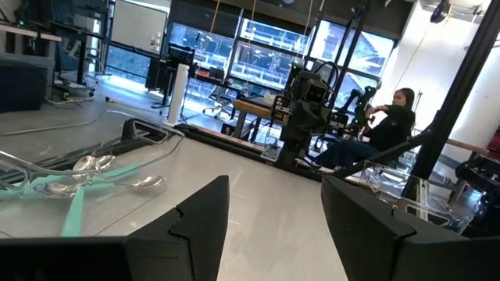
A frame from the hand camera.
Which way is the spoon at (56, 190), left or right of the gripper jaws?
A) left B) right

A

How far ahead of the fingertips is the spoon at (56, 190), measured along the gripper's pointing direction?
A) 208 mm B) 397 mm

A

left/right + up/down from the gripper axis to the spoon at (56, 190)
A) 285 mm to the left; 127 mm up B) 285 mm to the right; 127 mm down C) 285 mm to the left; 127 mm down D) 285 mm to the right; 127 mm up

C

